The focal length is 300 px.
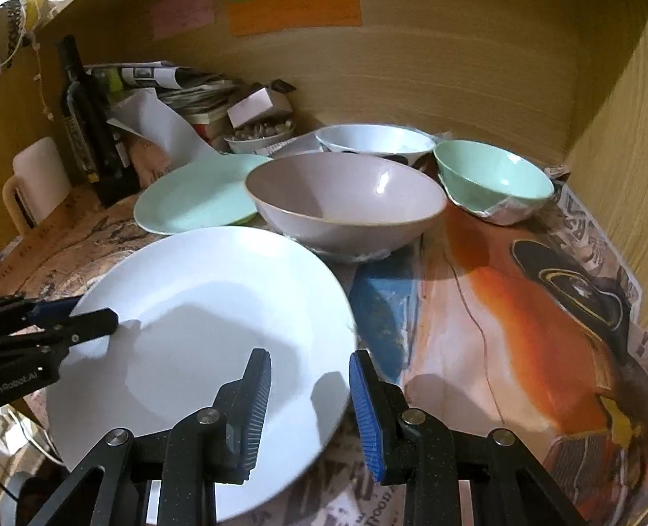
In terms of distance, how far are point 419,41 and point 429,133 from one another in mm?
142

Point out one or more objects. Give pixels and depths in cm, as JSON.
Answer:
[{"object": "white bowl", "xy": [375, 139], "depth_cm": 40.2}, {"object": "pink bowl", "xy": [345, 201], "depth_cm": 29.3}, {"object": "mint bowl", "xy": [493, 181], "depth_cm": 34.2}]

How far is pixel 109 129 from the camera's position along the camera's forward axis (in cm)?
32.3

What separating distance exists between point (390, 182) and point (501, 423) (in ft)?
0.730

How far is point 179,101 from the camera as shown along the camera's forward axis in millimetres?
356

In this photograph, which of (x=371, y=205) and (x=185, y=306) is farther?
(x=371, y=205)

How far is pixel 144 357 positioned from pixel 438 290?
200 millimetres

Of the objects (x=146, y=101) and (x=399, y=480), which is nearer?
(x=399, y=480)

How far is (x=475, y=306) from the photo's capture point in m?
0.193

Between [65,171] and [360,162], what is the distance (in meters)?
0.450

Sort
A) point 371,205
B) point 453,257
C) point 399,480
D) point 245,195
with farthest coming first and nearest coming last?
point 245,195
point 371,205
point 453,257
point 399,480

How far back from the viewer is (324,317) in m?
0.151

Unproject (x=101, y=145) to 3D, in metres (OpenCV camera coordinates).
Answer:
(-0.307, -0.174, 0.321)

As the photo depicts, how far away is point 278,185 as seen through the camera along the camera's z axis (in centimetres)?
26.7

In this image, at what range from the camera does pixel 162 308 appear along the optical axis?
17.5 cm

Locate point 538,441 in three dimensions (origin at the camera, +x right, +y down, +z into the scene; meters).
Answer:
(0.122, 0.095, 0.116)

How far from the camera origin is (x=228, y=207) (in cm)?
31.5

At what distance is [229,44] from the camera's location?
1.283 ft
